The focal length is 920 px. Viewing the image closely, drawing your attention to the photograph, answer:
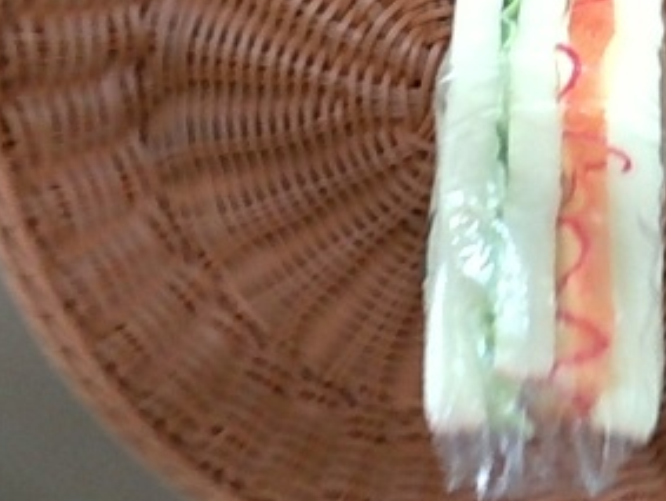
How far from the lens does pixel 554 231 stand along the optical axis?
193 mm

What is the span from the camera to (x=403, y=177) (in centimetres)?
29.0

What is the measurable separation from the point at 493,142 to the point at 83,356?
0.151 meters

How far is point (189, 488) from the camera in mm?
288

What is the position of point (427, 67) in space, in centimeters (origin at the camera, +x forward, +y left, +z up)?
(27.9, -2.9, 5.6)

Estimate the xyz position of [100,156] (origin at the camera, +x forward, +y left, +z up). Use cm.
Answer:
(30.1, 7.4, 3.0)

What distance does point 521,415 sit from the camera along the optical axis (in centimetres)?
18.4

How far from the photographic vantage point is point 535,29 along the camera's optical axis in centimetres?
21.5

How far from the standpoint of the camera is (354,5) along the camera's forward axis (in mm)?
279

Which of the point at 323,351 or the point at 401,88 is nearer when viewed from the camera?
the point at 401,88

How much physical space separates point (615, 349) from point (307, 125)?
14.1cm

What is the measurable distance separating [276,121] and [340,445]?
0.109m

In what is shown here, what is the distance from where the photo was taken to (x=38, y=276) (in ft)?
0.935

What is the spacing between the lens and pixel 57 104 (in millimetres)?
288

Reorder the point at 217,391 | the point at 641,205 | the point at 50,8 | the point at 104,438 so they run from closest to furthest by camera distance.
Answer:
the point at 641,205, the point at 50,8, the point at 217,391, the point at 104,438

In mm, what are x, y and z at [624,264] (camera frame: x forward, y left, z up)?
(189, -62, -3)

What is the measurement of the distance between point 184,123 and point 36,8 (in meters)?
0.056

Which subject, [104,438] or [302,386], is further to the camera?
[104,438]

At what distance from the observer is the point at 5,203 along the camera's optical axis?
278 mm

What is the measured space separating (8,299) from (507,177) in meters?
0.220

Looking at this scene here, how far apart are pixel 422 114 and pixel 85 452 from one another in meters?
0.188

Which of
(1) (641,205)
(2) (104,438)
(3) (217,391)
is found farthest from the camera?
(2) (104,438)

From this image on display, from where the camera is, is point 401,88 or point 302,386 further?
point 302,386
